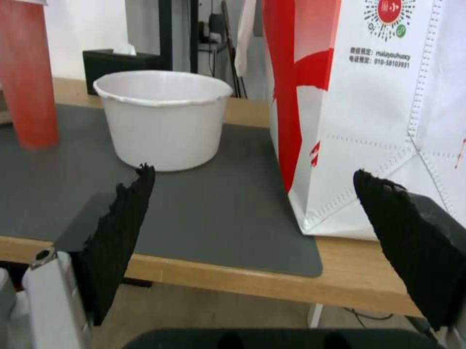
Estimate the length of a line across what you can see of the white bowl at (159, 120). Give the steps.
Physical size ≈ 18.4 cm
Opposite edges: (107, 120), (223, 120)
Size in the image = 223 - 107 = 116 px
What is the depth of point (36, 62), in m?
0.37
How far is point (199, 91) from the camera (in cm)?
52.4
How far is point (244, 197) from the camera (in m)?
0.36
